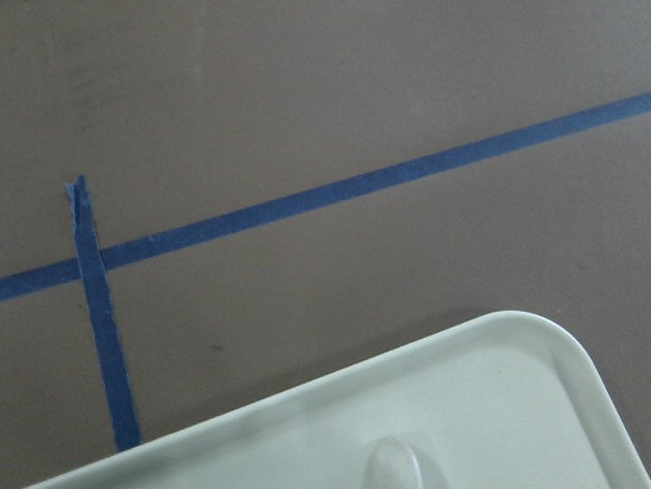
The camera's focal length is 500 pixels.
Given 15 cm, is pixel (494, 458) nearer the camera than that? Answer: Nope
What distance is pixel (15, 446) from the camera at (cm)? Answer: Around 18.8 cm
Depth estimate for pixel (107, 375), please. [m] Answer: Around 0.197 m
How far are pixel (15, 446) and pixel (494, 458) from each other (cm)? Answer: Around 18.5 cm
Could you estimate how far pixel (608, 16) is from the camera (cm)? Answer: Around 26.7 cm
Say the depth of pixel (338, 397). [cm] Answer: Around 20.0 cm
